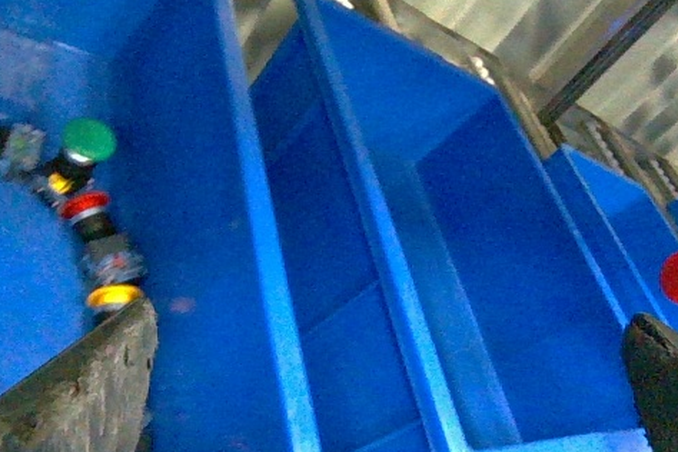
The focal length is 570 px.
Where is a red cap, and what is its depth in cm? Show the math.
Pixel: (93, 199)
Opposite edges: (61, 212), (106, 194)
Size in the image = sqrt((106 - 61)^2 + (212 - 194)^2) = 48 px
Real size: about 3.5 cm
Depth = focal length * real size / size in the image = 570 * 3.5 / 48 = 41.6 cm
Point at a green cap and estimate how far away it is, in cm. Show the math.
Pixel: (90, 139)
Opposite edges: (65, 127), (114, 149)
Size in the image = sqrt((114 - 65)^2 + (149 - 127)^2) = 54 px
Real size: about 3.8 cm
Depth = focal length * real size / size in the image = 570 * 3.8 / 54 = 40.1 cm
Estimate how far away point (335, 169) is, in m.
0.474
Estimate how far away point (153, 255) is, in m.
0.415
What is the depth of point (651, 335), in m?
0.092
